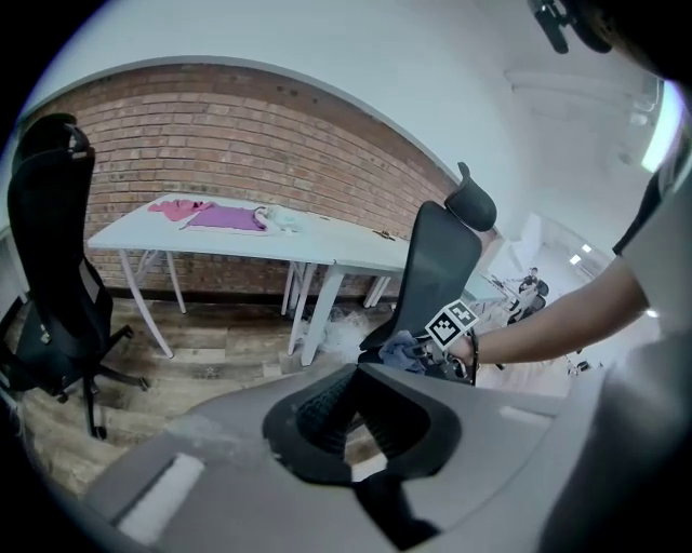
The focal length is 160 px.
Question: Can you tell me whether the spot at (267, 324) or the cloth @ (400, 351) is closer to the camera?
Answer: cloth @ (400, 351)

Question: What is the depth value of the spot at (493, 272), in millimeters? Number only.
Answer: 2440

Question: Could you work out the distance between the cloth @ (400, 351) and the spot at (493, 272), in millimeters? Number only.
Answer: 3216

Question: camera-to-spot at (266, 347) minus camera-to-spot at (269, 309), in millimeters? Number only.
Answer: -247

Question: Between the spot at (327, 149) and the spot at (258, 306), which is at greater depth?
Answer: spot at (258, 306)

